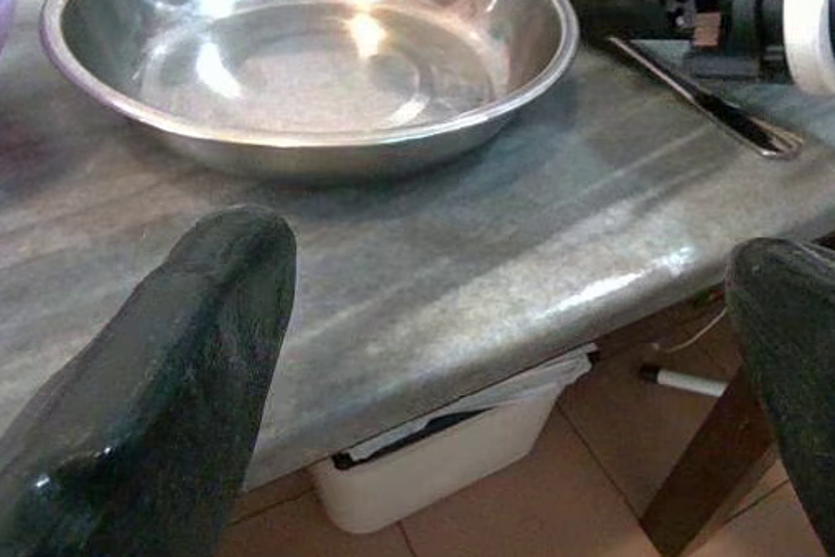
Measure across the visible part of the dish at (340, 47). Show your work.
True size ~ 14.9 cm
Edge pixels: (45, 47), (577, 47)
Size in the image = 577 - 45 = 532 px
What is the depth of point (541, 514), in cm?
84.5
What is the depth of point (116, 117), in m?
0.203
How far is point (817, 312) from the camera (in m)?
0.079
